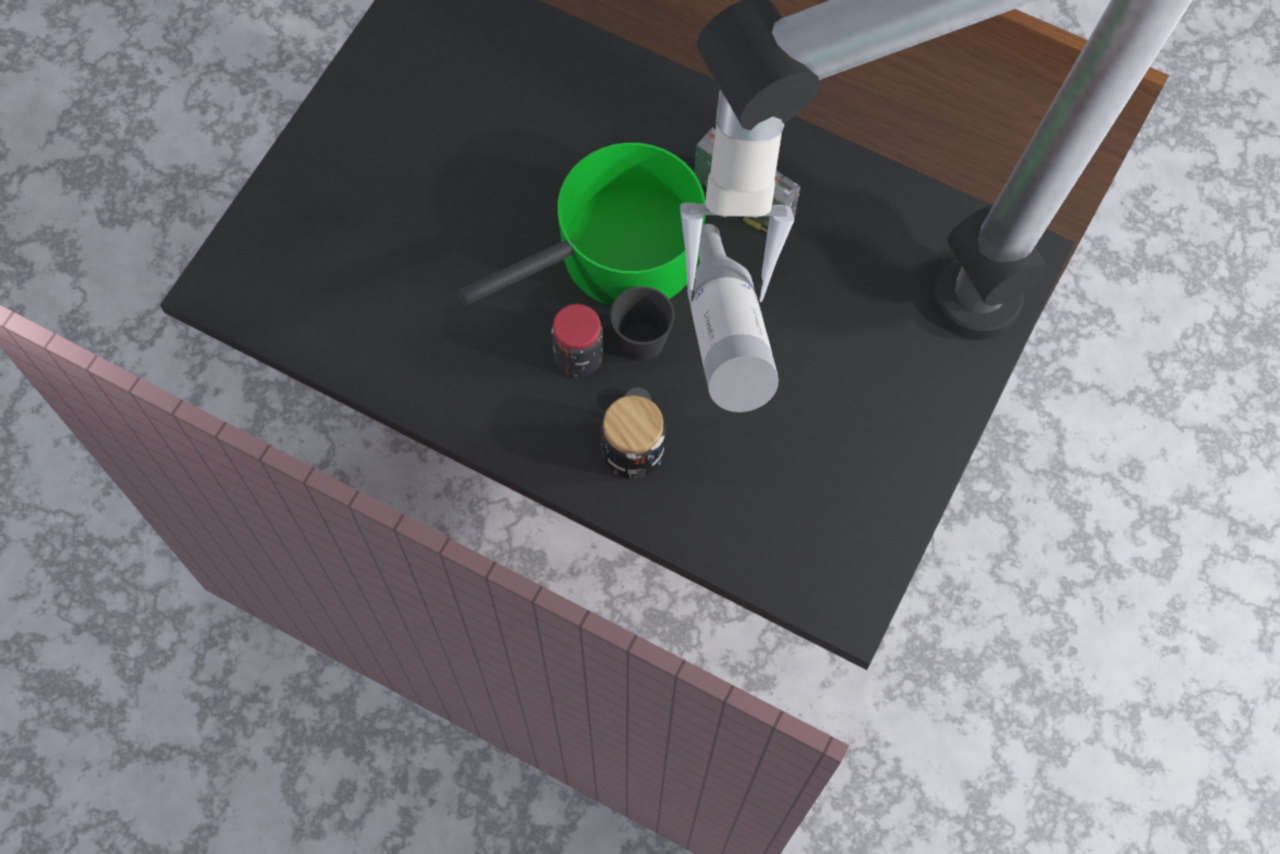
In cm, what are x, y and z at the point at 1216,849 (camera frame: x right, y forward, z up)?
(98.4, 285.6, -72.1)

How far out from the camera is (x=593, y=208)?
2.385 meters

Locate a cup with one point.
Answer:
[642, 321]

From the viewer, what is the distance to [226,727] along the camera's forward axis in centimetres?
291.9

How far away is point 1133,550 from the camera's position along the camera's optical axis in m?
3.051

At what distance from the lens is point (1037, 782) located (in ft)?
9.499

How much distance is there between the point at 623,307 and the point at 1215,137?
1.671 m

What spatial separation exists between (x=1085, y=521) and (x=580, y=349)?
127.4 centimetres

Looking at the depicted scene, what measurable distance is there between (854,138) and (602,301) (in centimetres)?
60.5

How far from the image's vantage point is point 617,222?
2.377 metres

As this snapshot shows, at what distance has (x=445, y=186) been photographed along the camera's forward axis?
7.875ft

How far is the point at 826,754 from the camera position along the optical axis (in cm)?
174.0

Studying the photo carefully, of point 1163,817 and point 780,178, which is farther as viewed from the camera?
point 1163,817

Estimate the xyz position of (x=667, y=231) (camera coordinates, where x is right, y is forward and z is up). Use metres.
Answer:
(0.039, 2.372, 0.277)

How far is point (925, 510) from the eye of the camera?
7.303 feet

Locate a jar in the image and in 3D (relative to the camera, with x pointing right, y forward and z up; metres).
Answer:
(633,437), at (-0.008, 2.149, -0.013)

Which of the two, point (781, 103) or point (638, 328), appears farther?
point (638, 328)

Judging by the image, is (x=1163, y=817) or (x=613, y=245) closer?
(x=613, y=245)

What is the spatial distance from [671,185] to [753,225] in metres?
0.129
